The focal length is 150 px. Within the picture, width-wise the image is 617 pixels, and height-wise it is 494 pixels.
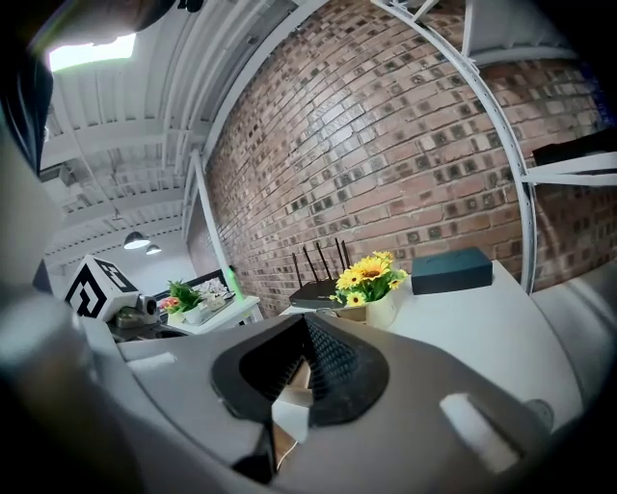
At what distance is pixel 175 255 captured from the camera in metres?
3.350

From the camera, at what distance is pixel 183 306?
61.9 centimetres

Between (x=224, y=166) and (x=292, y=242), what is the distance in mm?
1090

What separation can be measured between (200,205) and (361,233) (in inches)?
100.82

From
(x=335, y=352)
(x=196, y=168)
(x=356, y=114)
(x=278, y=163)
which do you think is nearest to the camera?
(x=335, y=352)

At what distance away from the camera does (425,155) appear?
361 millimetres

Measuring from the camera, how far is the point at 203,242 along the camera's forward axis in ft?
7.837

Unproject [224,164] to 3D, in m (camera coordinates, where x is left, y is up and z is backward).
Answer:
(0.809, 0.764, -1.208)

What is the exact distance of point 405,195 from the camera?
44.6 cm

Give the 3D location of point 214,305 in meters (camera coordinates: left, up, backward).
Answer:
(0.597, -0.402, -0.806)

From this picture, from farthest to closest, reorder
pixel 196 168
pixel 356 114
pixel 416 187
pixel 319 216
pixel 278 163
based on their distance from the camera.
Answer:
pixel 196 168
pixel 278 163
pixel 319 216
pixel 356 114
pixel 416 187

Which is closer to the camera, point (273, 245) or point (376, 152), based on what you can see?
point (376, 152)

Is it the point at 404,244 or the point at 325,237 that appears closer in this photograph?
the point at 404,244

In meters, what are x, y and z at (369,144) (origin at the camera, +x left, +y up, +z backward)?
(-0.237, 0.374, -0.466)

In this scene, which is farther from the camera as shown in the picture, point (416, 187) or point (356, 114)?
point (356, 114)

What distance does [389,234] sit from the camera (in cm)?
51.8

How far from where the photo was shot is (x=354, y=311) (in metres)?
0.275

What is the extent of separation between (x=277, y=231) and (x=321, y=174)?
0.467m

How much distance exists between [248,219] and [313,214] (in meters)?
0.660

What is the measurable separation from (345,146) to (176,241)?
486.8cm

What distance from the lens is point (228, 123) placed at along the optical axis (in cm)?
101.3

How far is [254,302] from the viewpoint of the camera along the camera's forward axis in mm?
812

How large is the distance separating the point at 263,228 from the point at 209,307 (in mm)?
648
